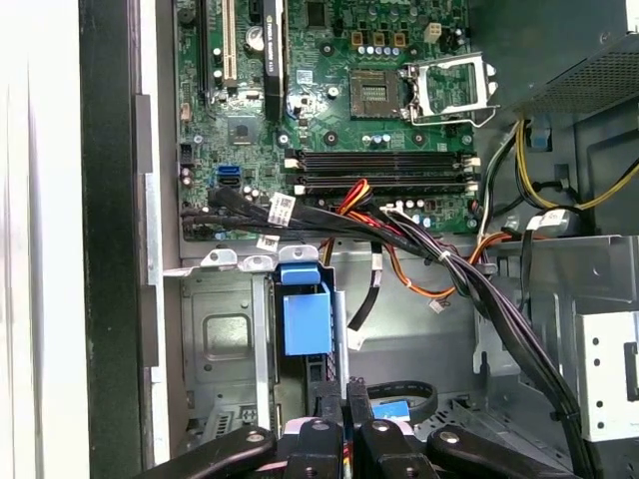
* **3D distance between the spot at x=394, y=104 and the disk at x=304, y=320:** 22.5 cm
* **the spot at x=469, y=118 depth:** 32.7 cm
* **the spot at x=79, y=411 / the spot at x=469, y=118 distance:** 38.9 cm
